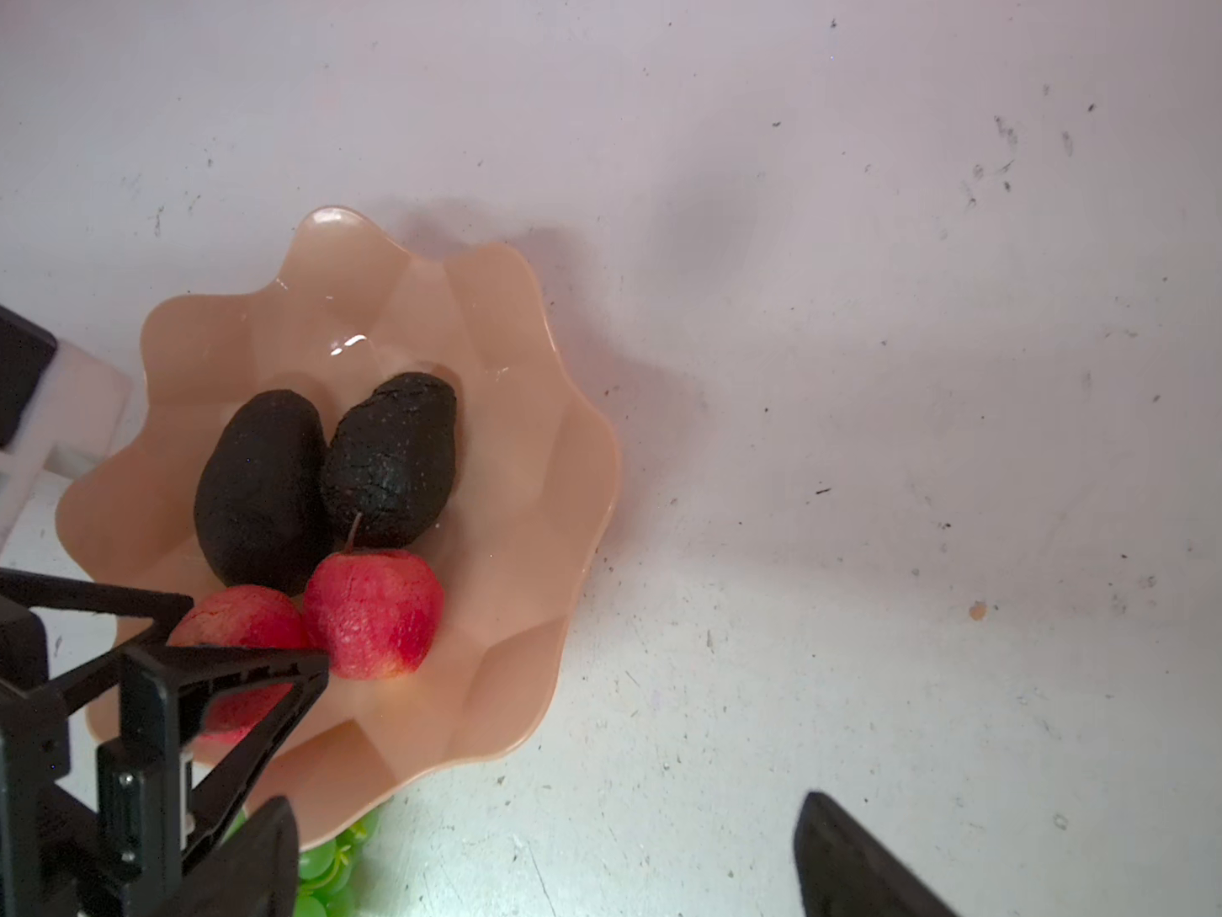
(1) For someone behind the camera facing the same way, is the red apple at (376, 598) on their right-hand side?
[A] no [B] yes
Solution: A
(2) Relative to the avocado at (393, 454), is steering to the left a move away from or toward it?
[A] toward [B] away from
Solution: A
